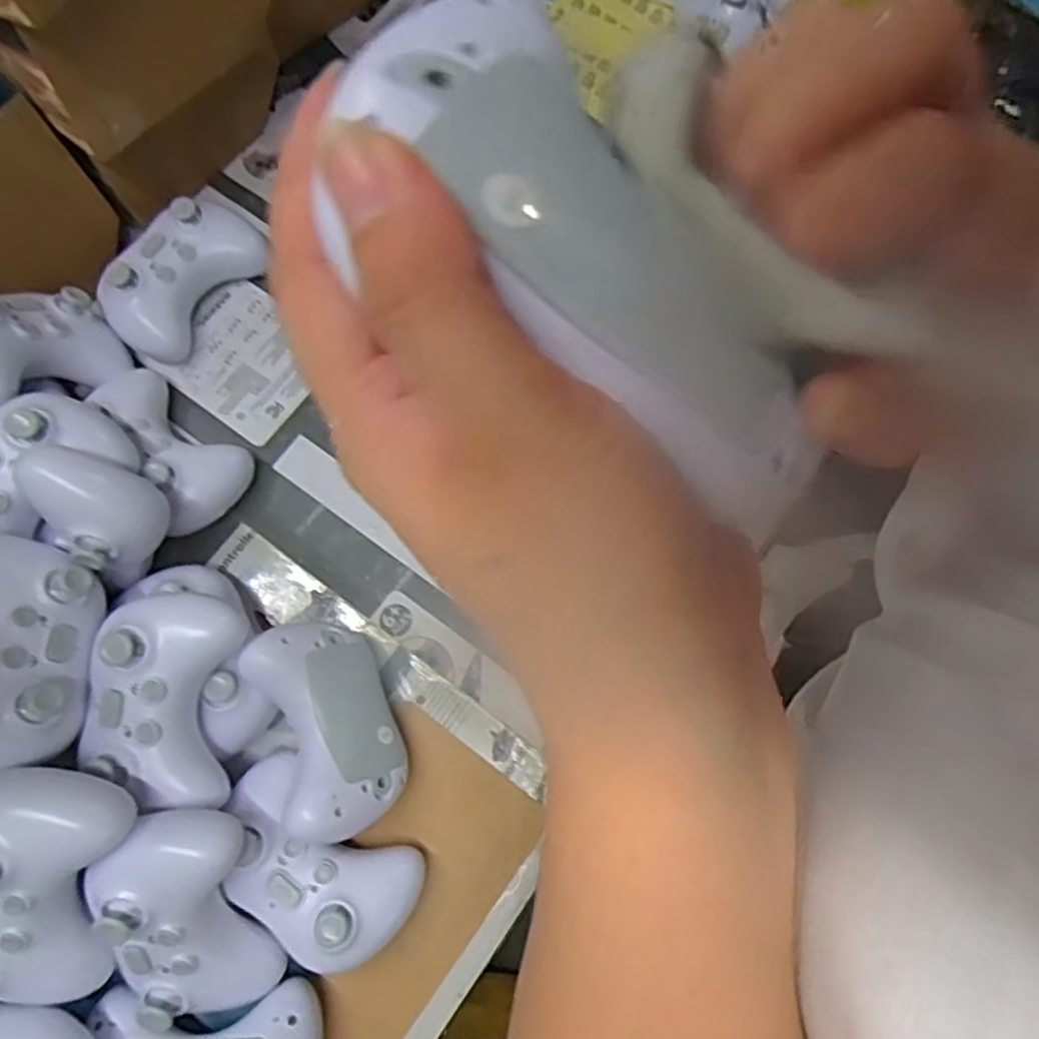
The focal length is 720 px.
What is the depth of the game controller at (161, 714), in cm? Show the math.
Opposite edges: (164, 594), (164, 809)
Actual size: about 10.9 cm
Size in the image = 809 - 594 = 215 px
Distance = focal length * actual size / size in the image = 720 * 10.9 / 215 = 36.5 cm
